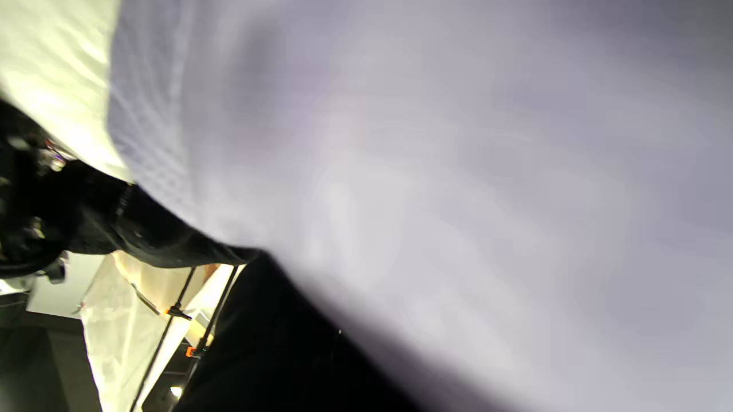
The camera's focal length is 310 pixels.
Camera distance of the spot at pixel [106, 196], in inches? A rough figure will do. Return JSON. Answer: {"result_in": 5}
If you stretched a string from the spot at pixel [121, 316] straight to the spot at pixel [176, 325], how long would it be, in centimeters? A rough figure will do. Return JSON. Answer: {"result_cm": 53}
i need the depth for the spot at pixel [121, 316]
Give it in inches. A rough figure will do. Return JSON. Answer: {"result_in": 63}
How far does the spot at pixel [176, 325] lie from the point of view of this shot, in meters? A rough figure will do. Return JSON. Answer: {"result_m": 1.32}
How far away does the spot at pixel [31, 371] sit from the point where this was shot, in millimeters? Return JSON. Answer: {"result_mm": 3386}
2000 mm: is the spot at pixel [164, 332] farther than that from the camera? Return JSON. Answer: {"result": false}
